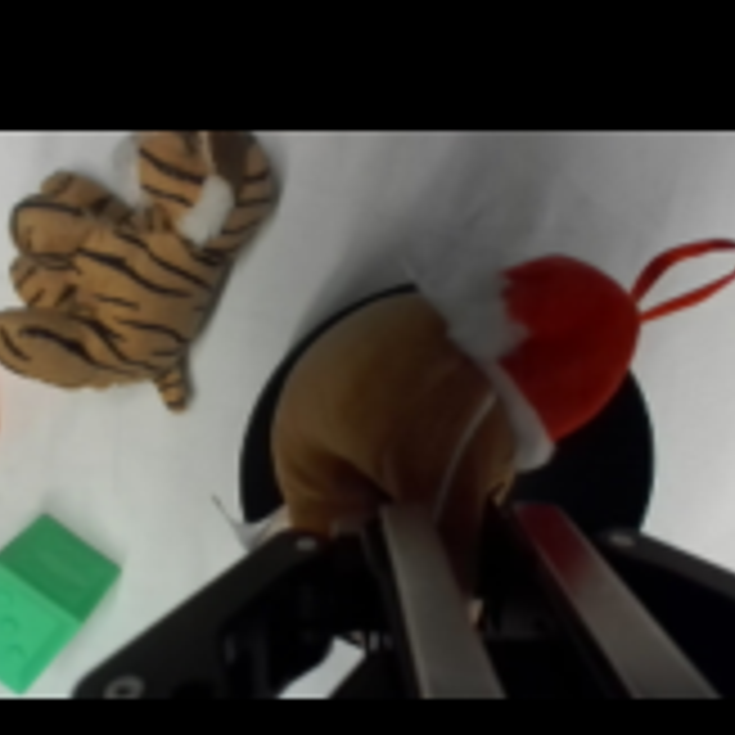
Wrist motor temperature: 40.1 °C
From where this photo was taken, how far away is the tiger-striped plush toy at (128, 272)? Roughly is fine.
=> about 213 mm
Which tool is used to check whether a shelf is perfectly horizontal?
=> A spirit level
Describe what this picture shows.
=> A gripper is at a brown plush-looking item with a red and white hat over a round black object, with a tiger-striped plush toy and a green block nearby on a white surface.
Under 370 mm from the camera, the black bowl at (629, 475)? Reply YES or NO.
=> YES
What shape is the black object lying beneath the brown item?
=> It is round.
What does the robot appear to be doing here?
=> It seems to be picking up a soft toy from the round black object or placing it there.
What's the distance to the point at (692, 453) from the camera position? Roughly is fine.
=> about 304 mm
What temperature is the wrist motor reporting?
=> The wrist motor is reporting 40.1 °C.
